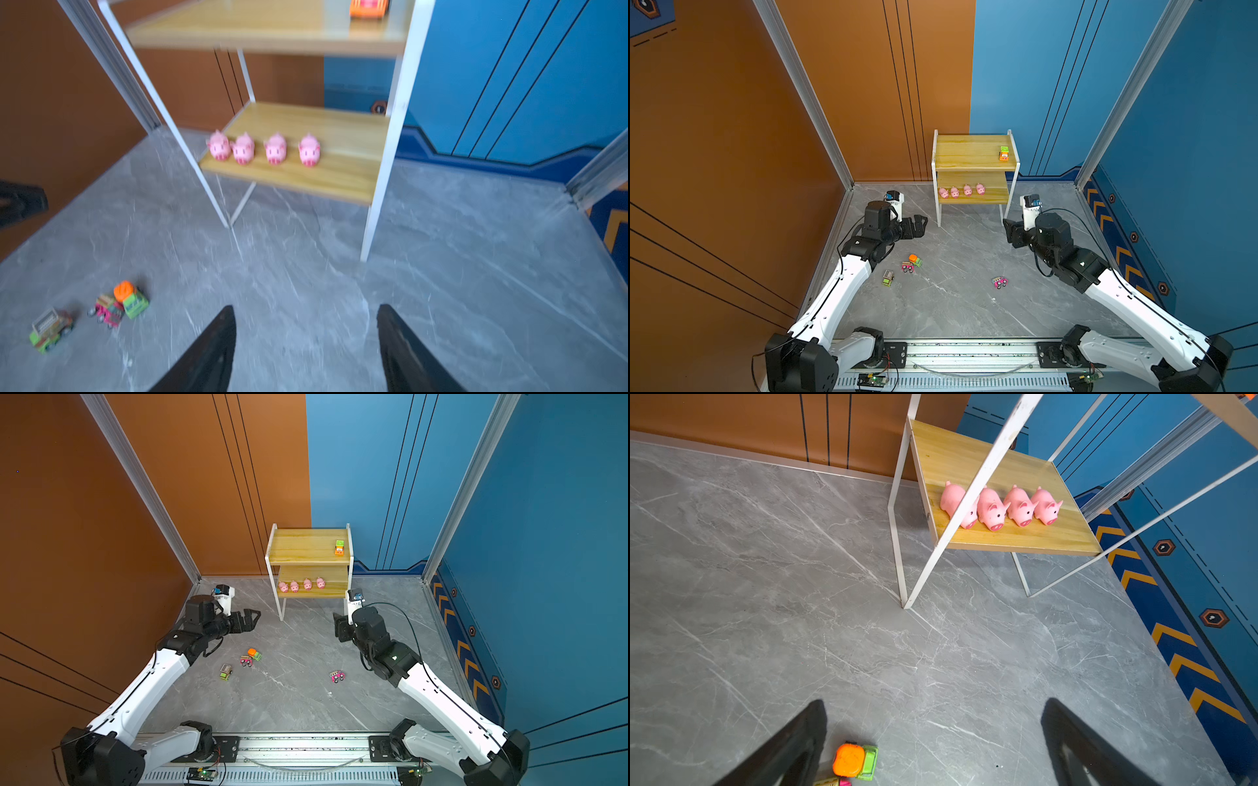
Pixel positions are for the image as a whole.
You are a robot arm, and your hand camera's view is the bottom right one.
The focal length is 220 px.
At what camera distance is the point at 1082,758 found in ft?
0.236

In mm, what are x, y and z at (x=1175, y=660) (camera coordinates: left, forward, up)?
(-657, 603, -190)

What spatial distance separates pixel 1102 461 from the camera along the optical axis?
2.036 ft

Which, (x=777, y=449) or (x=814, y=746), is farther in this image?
(x=777, y=449)

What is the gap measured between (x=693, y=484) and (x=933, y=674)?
1.433 feet

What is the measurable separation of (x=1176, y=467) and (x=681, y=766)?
1076 millimetres

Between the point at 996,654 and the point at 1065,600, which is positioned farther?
the point at 1065,600

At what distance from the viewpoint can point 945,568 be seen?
42.9 cm

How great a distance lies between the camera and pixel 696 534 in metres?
0.293

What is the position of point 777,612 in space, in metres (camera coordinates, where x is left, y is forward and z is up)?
(0.208, 0.289, -0.033)

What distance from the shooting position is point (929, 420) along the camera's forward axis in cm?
42.3

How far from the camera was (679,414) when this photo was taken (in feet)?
1.097

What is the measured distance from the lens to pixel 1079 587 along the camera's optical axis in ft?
1.861

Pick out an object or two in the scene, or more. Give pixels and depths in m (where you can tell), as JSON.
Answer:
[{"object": "shelf", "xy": [1004, 472]}, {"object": "orange-domed truck", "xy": [855, 760], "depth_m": 0.228}]

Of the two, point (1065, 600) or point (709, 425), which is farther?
point (1065, 600)

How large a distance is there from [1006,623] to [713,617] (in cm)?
43.3

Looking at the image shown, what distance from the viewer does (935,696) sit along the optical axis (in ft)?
1.045

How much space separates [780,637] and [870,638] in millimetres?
111
